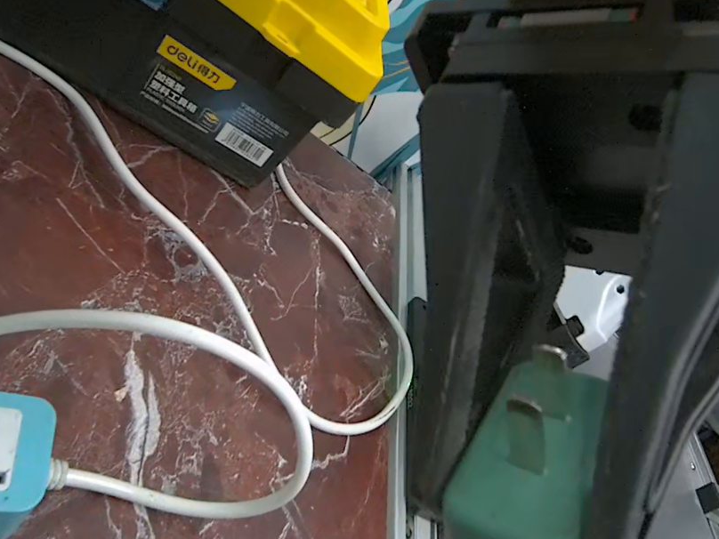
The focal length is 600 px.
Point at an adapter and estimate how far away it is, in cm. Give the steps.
Location: (518, 513)
Edges: (442, 511), (579, 530)
Apparent span = sqrt((579 - 442)^2 + (530 - 511)^2) = 138 px
True span: about 2.3 cm
Depth = focal length * true span / apparent span = 600 * 2.3 / 138 = 10.0 cm
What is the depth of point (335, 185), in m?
0.616
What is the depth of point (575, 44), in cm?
12.1
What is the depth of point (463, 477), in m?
0.108
